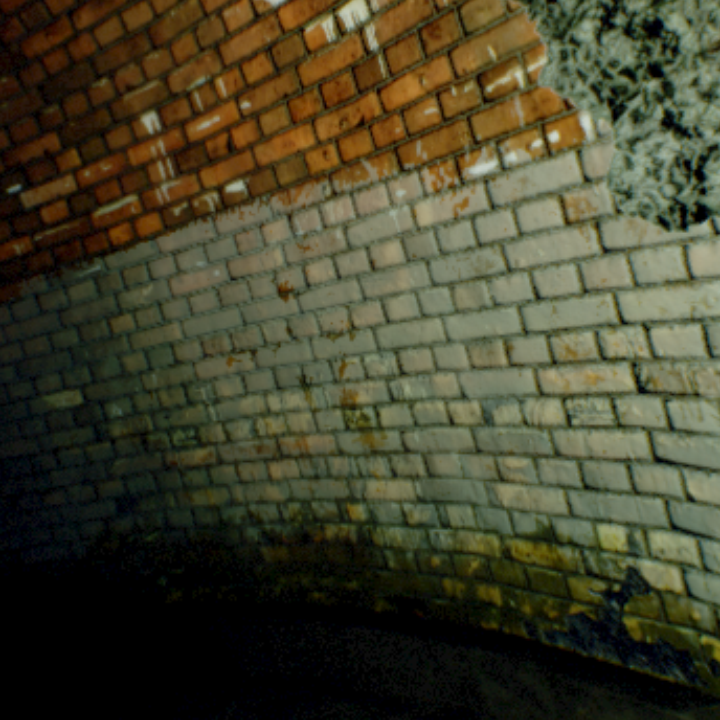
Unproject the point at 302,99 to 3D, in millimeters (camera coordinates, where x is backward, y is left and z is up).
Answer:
(-2189, 198, 885)

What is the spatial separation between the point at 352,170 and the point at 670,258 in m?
1.04

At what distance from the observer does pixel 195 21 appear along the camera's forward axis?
7.52 feet

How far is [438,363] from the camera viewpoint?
2217 mm

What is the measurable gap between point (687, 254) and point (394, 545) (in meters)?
1.51

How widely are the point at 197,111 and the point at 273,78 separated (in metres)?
0.39

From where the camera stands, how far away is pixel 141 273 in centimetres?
280

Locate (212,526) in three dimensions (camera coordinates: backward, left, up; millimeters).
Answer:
(-3008, 664, -726)

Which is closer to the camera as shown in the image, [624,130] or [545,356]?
[624,130]

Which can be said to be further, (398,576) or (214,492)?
(214,492)

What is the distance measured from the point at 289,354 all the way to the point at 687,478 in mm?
1409

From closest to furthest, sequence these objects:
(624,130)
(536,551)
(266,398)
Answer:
1. (624,130)
2. (536,551)
3. (266,398)

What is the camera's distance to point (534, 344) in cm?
194

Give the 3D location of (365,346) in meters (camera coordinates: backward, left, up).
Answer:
(-2.37, -0.01, 0.06)

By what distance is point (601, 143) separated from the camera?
161 cm

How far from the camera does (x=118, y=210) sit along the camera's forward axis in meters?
2.75

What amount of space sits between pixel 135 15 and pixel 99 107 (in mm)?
410

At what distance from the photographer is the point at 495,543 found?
90.1 inches

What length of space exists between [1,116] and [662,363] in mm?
2783

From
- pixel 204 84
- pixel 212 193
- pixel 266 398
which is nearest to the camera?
pixel 204 84

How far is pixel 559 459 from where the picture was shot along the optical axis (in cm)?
201

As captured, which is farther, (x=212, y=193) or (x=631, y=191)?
(x=212, y=193)

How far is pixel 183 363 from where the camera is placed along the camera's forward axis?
284 cm
